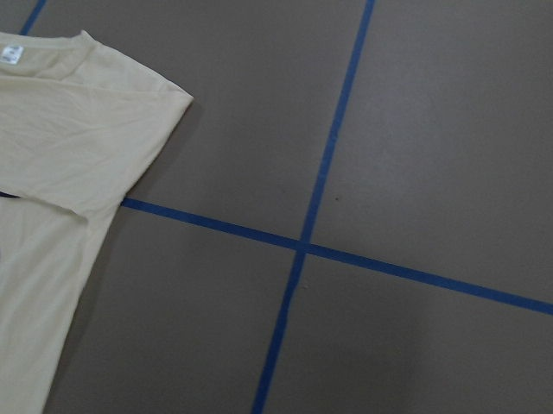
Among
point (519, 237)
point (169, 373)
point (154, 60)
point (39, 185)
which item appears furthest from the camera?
point (154, 60)

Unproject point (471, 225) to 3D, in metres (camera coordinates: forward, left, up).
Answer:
(0.390, -0.189, -0.019)

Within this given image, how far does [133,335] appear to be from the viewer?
0.368 metres

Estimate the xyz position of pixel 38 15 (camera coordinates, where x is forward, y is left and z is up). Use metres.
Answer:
(0.495, 0.298, 0.238)

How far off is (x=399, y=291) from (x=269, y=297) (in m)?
0.122

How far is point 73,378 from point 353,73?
1.370 feet

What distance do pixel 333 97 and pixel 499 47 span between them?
0.666 ft

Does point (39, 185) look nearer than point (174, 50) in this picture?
Yes

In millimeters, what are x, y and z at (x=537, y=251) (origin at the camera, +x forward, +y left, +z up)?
(380, -247, -44)

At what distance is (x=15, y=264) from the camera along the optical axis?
39.2 cm

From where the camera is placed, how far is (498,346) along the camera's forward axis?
355 millimetres

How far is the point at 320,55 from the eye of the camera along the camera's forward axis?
0.461 m

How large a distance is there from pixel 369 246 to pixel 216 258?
0.489ft

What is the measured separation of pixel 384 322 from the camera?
365mm

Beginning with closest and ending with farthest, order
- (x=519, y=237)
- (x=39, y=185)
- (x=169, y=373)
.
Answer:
(x=169, y=373) → (x=519, y=237) → (x=39, y=185)

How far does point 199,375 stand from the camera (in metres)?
0.355

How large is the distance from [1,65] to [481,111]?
553 millimetres

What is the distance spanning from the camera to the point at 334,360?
1.167 ft

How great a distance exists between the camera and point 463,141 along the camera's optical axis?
0.420 meters

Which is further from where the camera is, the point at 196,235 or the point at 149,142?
the point at 149,142

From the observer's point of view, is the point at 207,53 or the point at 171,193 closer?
the point at 171,193

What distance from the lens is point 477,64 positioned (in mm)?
450

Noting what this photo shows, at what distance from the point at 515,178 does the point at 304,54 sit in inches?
10.36
